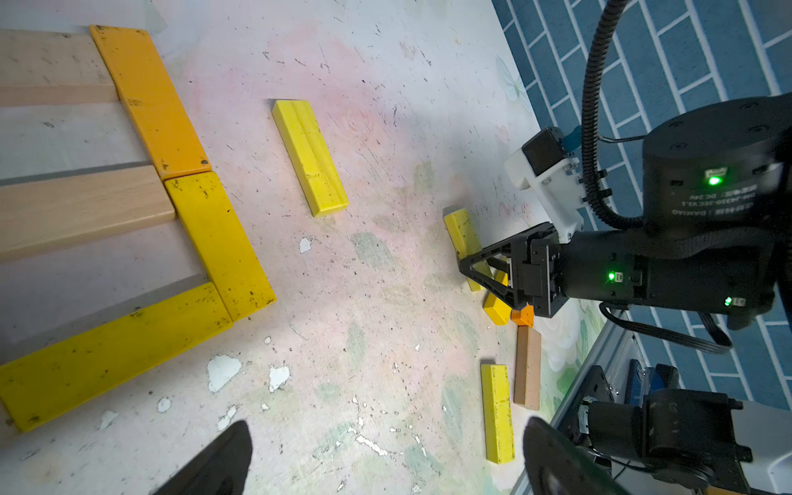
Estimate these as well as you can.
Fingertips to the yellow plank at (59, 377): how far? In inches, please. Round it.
The gap is 6 inches.
